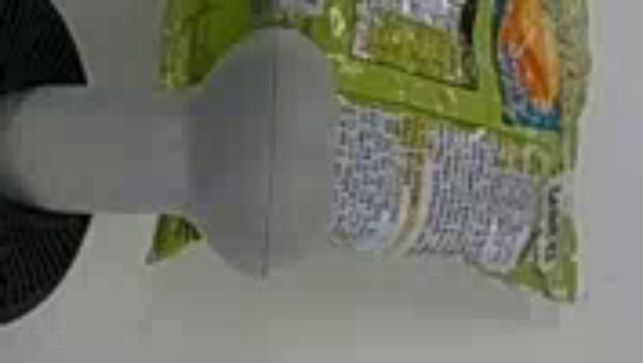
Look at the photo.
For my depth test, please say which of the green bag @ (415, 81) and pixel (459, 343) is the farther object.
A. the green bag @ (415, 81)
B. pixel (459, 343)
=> B
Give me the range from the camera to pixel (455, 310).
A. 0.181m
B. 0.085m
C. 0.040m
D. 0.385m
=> D
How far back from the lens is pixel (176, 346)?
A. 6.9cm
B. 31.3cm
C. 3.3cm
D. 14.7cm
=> B
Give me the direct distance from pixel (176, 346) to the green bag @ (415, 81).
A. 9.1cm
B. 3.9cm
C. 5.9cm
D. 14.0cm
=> D
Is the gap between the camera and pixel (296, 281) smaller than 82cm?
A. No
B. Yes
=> B
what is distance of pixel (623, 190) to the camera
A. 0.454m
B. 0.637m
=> A
